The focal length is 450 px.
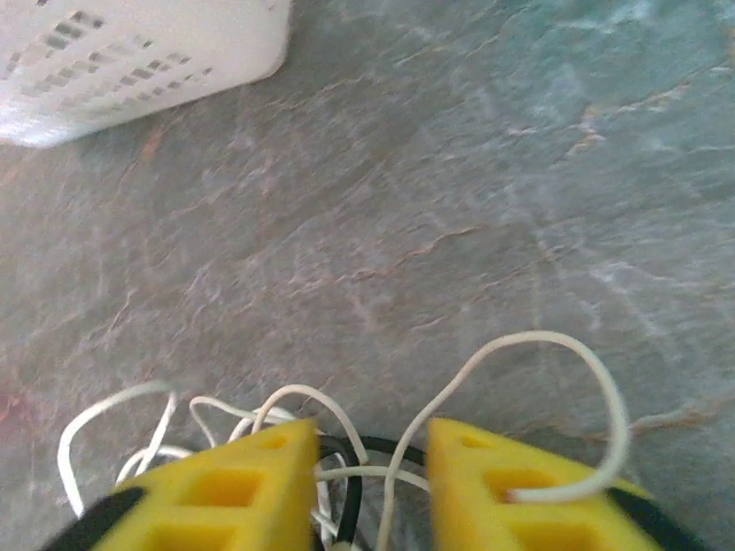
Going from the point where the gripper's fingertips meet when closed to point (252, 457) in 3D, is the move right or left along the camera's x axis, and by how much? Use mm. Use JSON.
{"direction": "left", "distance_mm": 20}

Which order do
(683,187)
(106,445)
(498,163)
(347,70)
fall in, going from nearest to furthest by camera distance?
(683,187)
(498,163)
(347,70)
(106,445)

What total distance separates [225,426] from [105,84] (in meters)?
0.133

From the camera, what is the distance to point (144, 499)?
6.2cm

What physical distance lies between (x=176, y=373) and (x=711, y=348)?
0.162 meters

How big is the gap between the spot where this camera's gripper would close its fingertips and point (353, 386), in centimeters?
3.4

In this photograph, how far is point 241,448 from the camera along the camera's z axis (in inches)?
3.01

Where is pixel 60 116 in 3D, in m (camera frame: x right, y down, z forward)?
(-0.140, -0.070, 0.200)

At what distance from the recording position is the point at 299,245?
0.149 metres

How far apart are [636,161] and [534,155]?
0.076 ft

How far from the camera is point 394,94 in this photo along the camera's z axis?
0.465 feet

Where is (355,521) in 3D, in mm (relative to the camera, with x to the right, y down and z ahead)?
(-4, 62, 110)

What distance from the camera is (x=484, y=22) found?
13.0cm

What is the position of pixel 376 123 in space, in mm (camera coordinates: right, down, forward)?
(1, -47, 143)

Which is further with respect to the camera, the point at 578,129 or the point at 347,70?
the point at 347,70

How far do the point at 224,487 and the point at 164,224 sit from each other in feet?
0.484

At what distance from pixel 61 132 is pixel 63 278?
2.94 inches

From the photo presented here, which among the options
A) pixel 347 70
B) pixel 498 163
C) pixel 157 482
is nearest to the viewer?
pixel 157 482

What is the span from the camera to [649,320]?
0.093 meters

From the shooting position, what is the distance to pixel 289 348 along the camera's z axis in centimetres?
14.1

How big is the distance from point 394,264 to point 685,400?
2.90 inches

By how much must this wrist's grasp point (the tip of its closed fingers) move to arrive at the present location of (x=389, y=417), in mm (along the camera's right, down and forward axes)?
(4, 3, 25)

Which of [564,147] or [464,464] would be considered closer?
[464,464]

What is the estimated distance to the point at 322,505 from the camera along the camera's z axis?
121 mm

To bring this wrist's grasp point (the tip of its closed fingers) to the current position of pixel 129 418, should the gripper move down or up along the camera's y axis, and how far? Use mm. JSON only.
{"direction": "down", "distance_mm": 23}

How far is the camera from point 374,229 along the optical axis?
13.4 cm
